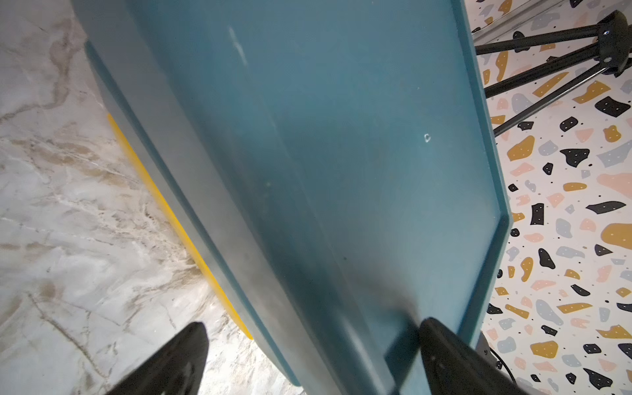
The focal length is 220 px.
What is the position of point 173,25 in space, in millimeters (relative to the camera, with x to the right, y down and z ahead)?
(-28, -33, 44)

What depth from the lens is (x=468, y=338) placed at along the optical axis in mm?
117

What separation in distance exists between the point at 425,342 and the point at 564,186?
72.1 centimetres

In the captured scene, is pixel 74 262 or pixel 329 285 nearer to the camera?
pixel 329 285

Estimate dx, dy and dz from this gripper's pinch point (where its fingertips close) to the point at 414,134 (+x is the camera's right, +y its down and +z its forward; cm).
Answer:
(4.7, -8.1, 0.8)

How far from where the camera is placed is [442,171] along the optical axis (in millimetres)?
120

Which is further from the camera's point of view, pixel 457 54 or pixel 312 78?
pixel 457 54

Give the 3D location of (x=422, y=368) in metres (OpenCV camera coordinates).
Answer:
(0.049, 0.068, 0.098)

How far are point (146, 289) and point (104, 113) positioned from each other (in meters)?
0.158

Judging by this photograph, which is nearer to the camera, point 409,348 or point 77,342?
point 409,348

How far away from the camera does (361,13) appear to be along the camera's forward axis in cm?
8.1

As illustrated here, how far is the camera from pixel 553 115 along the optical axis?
529 millimetres

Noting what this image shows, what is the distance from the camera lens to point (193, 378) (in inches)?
3.35

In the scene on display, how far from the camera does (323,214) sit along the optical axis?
0.068m

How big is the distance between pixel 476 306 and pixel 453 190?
2.60 inches

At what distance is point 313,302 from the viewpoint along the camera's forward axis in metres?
0.062

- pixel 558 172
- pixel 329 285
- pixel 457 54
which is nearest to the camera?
pixel 329 285

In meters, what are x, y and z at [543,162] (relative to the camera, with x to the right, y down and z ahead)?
(0.577, -0.102, 0.550)

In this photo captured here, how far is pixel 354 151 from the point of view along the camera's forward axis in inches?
3.01

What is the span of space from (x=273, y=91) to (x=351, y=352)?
0.073m

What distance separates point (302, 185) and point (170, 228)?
224 millimetres

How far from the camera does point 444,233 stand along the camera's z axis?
0.119 m

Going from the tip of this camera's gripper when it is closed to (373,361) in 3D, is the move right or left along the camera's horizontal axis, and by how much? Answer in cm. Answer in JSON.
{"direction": "right", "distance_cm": 2.0}

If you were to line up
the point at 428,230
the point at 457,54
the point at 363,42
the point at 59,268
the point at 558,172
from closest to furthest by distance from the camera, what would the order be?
the point at 363,42 < the point at 428,230 < the point at 457,54 < the point at 59,268 < the point at 558,172

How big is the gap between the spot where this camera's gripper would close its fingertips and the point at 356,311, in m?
0.037

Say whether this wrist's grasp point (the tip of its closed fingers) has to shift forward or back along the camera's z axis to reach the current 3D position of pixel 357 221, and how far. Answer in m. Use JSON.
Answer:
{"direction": "back", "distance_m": 0.018}

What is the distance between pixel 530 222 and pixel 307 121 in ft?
2.556
